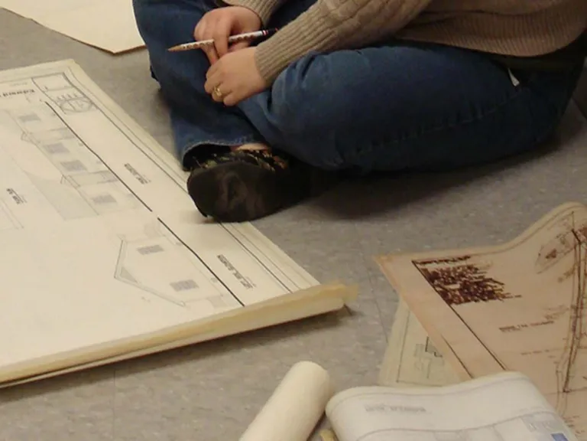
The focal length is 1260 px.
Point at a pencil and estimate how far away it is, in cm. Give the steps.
Pixel: (230, 40)
Edge pixels: (167, 50), (277, 31)
Size in pixels = √((277 − 167)² + (50 − 31)²) = 112 px
Real size ≈ 16.5 cm
Distance from the camera = focal length × real size / size in pixels = 1260 × 16.5 / 112 = 185.6 cm
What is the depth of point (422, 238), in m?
1.75
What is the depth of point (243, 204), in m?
1.75
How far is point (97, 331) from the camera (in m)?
1.53
